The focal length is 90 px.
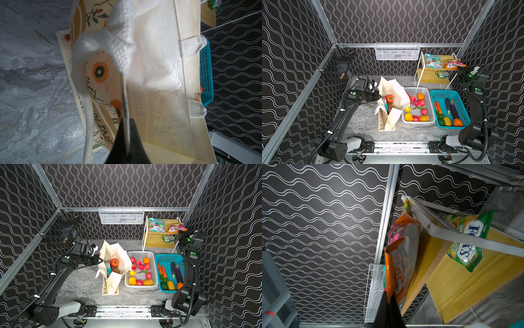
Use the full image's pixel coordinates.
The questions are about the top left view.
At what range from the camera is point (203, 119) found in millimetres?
240

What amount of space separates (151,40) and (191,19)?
8.6 centimetres

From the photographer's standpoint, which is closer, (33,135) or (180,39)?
(180,39)

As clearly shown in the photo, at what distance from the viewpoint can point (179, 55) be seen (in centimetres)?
21.5

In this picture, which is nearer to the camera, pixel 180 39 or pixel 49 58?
pixel 180 39

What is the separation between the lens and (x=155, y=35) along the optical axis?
0.724 ft

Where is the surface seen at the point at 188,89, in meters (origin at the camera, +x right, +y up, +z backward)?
(0.137, -0.027, -0.209)

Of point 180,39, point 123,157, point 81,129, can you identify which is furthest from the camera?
point 81,129

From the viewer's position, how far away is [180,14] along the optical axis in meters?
0.165

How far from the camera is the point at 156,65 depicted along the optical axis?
256mm

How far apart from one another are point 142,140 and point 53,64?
0.320 metres

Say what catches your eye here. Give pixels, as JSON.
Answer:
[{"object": "white strap handle", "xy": [121, 42]}]

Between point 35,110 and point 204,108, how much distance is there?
43.7cm

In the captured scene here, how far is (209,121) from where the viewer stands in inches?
24.99

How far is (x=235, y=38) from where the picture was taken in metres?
0.510

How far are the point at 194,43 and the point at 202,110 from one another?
0.162 metres

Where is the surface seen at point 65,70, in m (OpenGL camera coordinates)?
(-0.187, 0.017, -0.273)

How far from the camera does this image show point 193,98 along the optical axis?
0.220m
